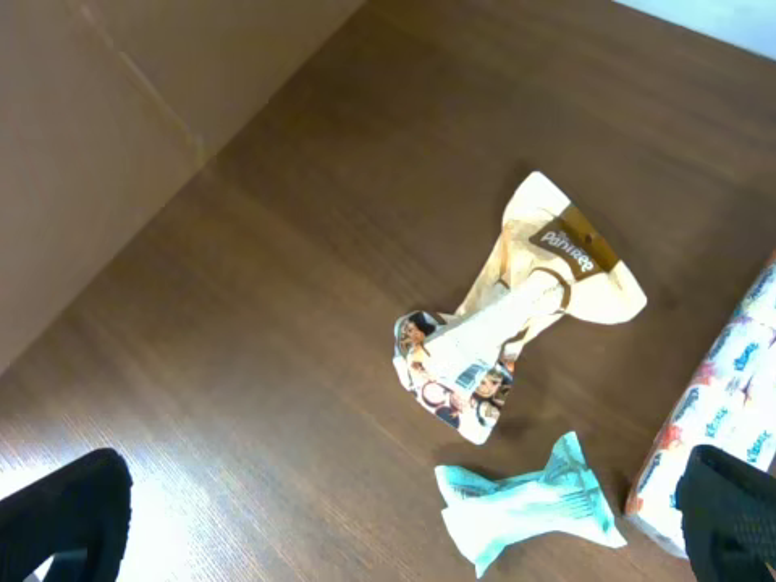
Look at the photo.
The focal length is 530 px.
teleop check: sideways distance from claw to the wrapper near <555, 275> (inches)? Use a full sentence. The sideways correction needed to align the end effector with the wrapper near <555, 275> is 4.2 in to the right.
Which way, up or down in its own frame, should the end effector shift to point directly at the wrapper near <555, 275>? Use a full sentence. To aim directly at the wrapper near <555, 275>, the end effector must shift, in its own frame, down.
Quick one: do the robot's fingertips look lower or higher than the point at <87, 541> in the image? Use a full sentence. In the image, the robot's fingertips appear higher than the point at <87, 541>.
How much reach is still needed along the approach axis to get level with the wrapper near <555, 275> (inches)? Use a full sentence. Measured along the approach axis, the fingertips are short of the wrapper near <555, 275> by 12.7 in.
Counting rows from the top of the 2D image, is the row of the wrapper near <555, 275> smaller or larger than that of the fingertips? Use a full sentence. The row number is smaller for the wrapper near <555, 275>.
